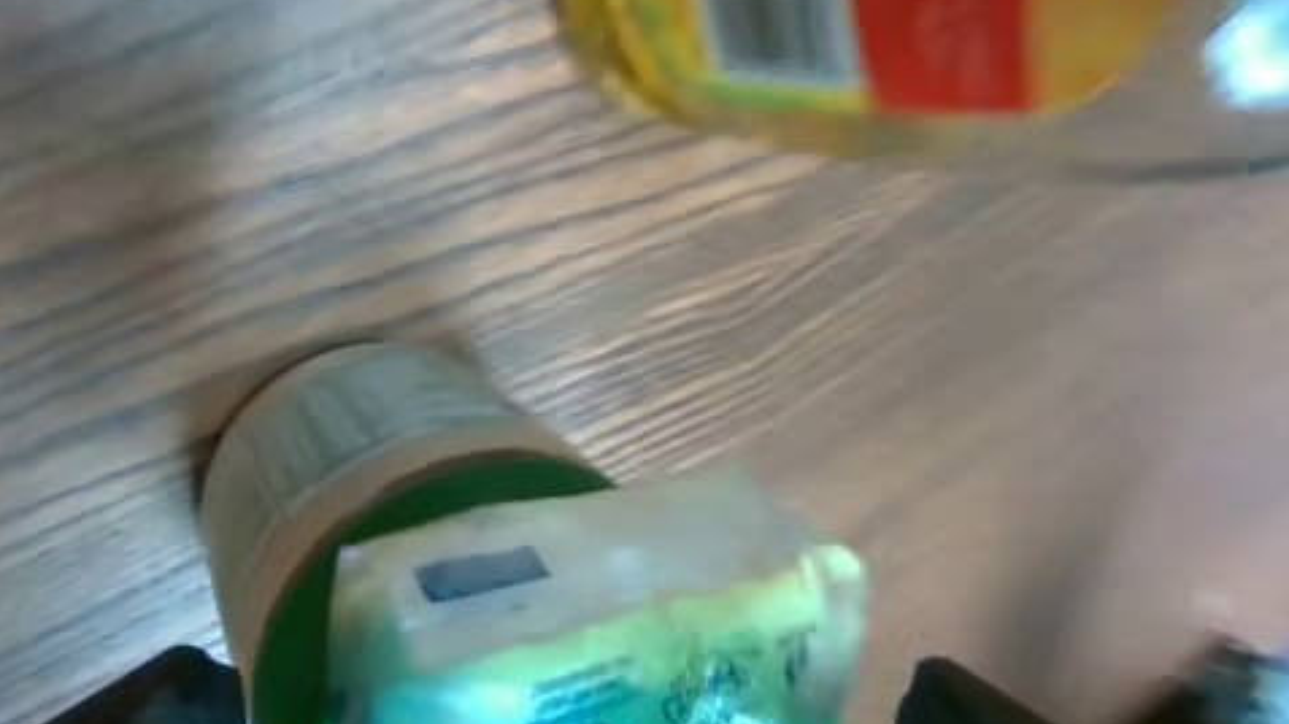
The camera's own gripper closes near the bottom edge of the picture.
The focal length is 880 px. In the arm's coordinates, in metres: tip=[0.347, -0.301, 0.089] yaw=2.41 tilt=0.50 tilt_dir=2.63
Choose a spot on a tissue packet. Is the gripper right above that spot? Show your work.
Tissue packet: pixel (598, 682)
Going straight down, the gripper lands at: (550, 695)
Gap right in the image: about -0.003 m
Gap up in the image: about 0.014 m
Image right, in the arm's axes = (cos(yaw), sin(yaw)) = (cos(2.41), sin(2.41)) = (-0.744, 0.668)
Image up, in the arm's axes = (-sin(yaw), cos(yaw)) = (-0.668, -0.744)
Move = gap right * image right + gap up * image up = -0.003 * (-0.744, 0.668) + 0.014 * (-0.668, -0.744) = (-0.007, -0.012) m
Goal = tip + move = (0.347, -0.301) + (-0.007, -0.012) = (0.340, -0.313) m
Distance to move = sqrt((-0.007)^2 + (-0.012)^2) = 0.014 m
Lined up (within 0.02 m)? 0.014 < 0.02, so yes
